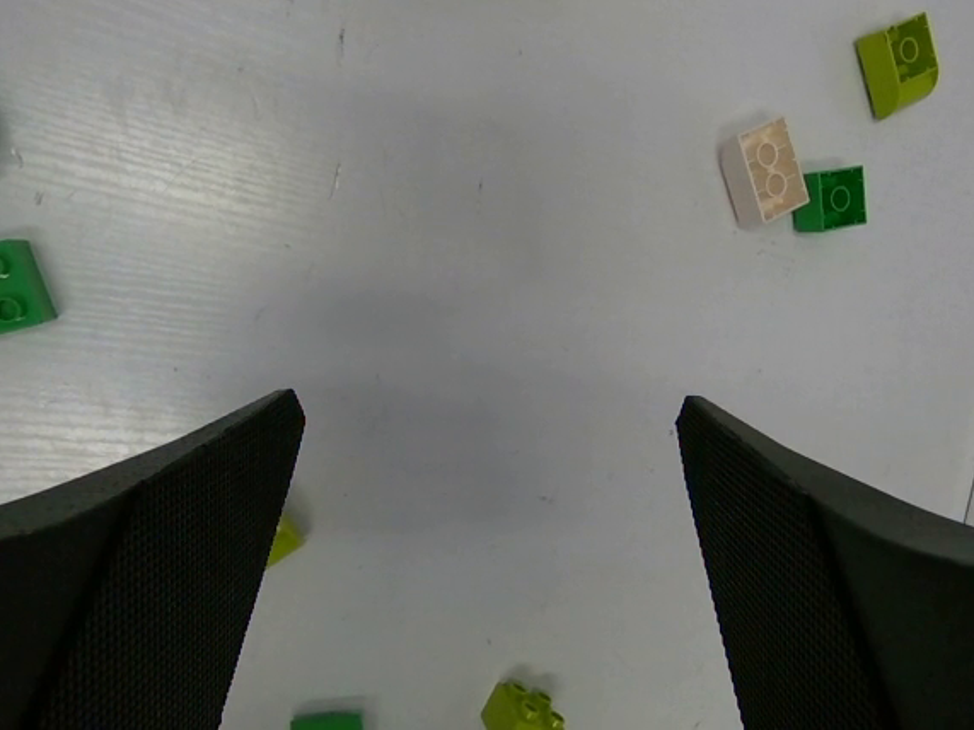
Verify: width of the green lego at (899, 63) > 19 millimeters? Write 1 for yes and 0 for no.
1
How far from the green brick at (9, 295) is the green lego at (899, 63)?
431 millimeters
